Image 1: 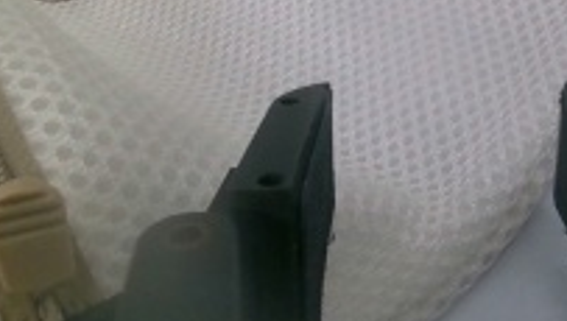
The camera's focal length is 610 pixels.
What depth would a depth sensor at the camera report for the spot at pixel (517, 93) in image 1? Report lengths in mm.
129
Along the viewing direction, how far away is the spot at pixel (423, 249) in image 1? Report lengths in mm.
111
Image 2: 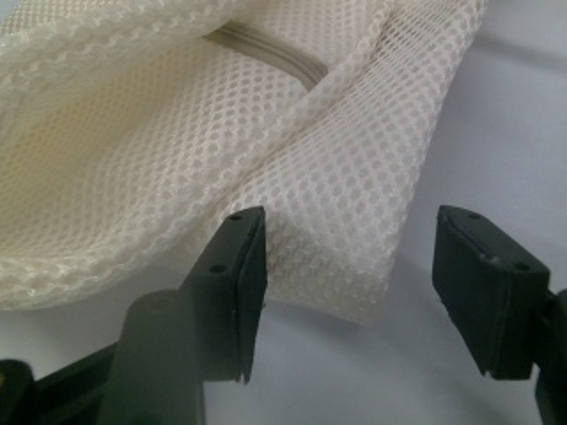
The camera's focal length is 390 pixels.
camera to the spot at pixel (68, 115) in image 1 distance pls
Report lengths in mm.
104
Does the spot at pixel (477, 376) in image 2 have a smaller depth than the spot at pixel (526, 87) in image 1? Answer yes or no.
yes
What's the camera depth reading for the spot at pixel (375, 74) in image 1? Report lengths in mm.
159
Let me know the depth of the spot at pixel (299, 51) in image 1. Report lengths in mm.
174
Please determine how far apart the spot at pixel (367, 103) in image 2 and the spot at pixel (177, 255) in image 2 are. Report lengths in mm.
84
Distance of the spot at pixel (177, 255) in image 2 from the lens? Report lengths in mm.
134
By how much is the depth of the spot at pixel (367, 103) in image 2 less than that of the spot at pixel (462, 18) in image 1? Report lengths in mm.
24
